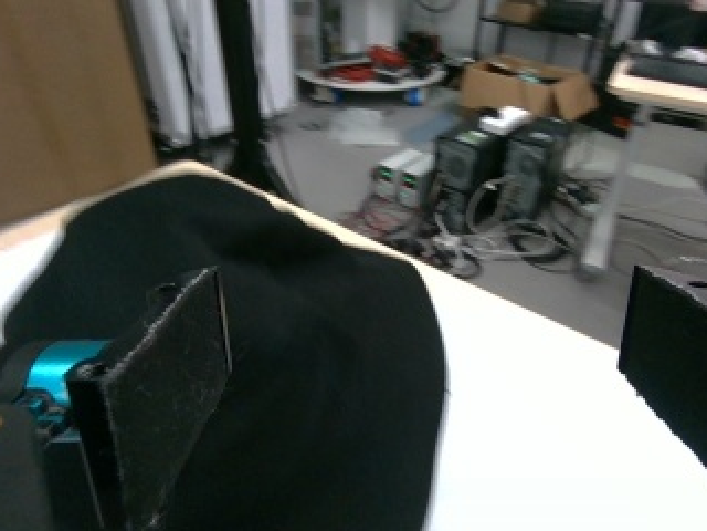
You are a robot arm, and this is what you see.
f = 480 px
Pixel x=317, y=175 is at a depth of 221 centimetres.
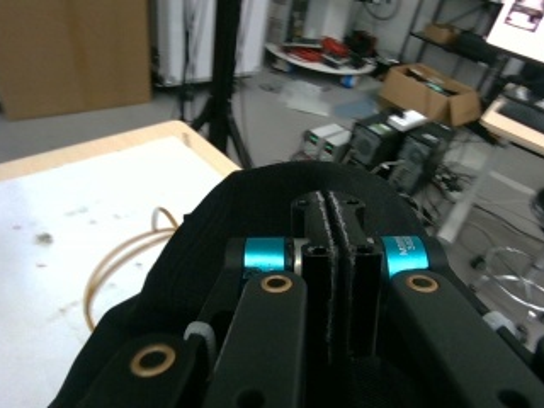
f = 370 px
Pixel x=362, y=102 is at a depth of 284 centimetres.
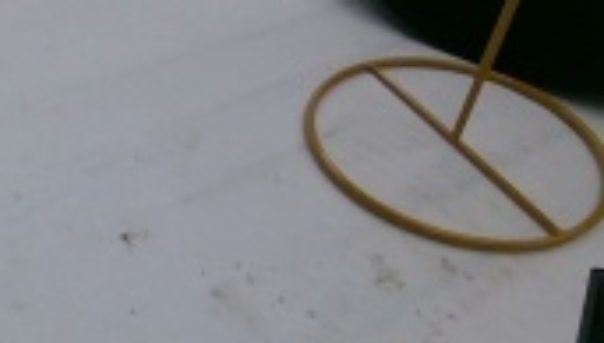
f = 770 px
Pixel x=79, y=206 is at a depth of 35 centimetres.
